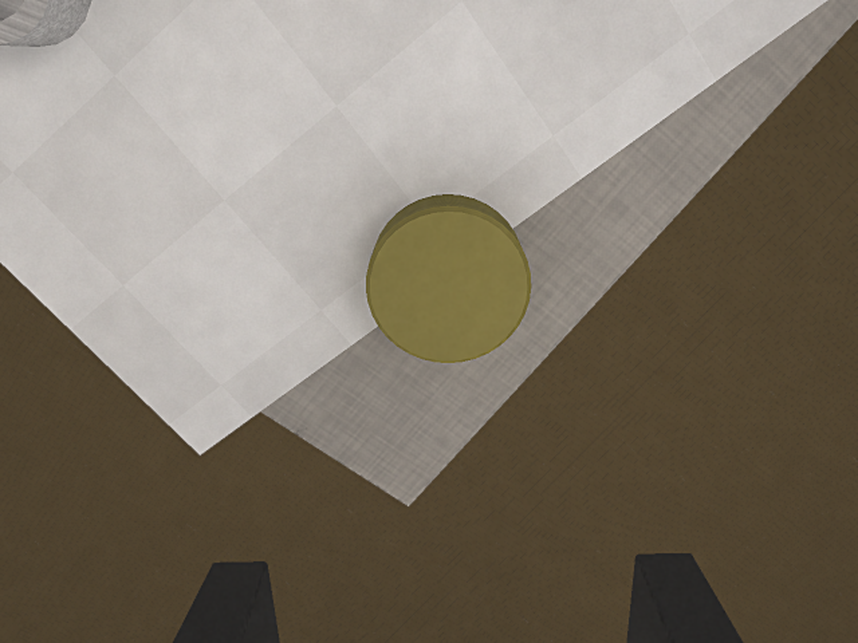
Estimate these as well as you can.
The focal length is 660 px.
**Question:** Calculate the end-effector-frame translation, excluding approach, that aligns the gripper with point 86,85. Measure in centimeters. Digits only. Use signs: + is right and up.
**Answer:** [-11.5, +8.3]

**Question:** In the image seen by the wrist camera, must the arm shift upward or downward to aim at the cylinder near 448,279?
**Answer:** up

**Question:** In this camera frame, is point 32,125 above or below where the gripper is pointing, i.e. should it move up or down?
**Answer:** up

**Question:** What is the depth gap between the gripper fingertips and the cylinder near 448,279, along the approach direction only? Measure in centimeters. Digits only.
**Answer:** 11.0

